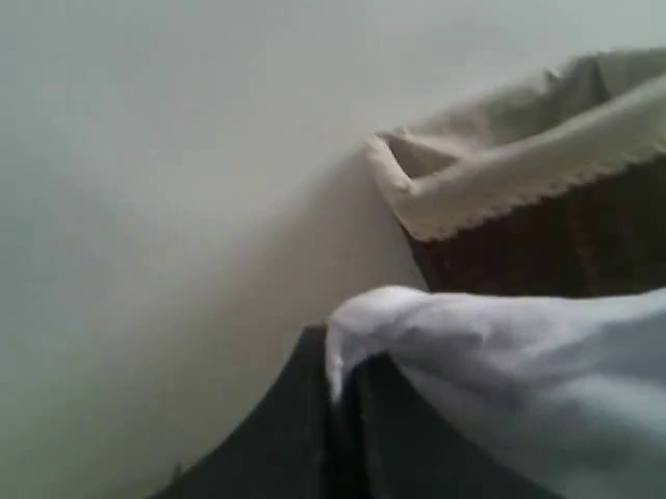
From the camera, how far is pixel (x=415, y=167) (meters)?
Its depth is about 0.631 meters.
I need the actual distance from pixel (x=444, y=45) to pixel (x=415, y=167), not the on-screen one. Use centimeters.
Around 14.7 centimeters.
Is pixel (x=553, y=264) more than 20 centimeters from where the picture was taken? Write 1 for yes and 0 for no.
1
